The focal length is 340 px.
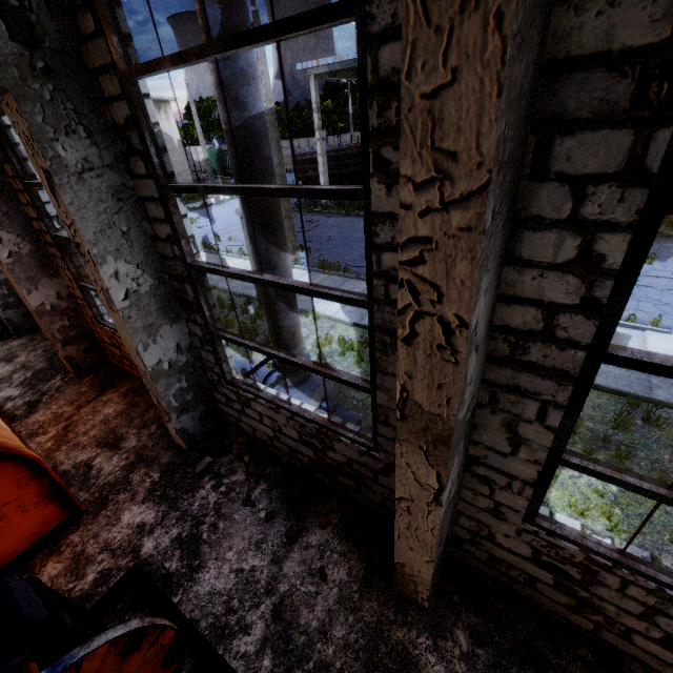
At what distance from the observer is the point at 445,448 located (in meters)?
2.29

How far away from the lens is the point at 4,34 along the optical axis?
3.08 m

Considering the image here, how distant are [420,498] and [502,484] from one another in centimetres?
106

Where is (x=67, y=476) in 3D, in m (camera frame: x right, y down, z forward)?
(-4.82, 2.52, 6.04)

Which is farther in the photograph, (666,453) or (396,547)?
(666,453)

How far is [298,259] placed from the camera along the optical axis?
15.0 meters

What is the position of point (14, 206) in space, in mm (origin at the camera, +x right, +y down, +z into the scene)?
(-6424, -2588, 6707)

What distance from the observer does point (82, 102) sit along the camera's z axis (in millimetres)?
3645

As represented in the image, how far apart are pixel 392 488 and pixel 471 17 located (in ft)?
14.6

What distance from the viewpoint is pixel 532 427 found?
9.05 ft

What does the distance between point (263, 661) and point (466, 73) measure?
5287 mm

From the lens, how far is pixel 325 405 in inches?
252

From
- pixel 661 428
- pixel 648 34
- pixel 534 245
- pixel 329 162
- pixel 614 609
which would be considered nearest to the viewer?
pixel 648 34

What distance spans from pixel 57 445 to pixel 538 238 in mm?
8653

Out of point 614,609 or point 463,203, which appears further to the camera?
point 614,609

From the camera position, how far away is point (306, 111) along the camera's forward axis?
4266cm

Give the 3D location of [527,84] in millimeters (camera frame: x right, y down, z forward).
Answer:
(860, -1134, 1516)

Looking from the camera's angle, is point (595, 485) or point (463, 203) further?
point (595, 485)

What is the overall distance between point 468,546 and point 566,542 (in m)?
1.20

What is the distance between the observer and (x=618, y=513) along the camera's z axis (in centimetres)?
507

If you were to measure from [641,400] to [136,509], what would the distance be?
9340 millimetres

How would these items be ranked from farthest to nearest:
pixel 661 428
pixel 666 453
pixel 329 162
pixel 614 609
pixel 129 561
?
pixel 329 162
pixel 661 428
pixel 666 453
pixel 129 561
pixel 614 609

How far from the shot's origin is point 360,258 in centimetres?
1524
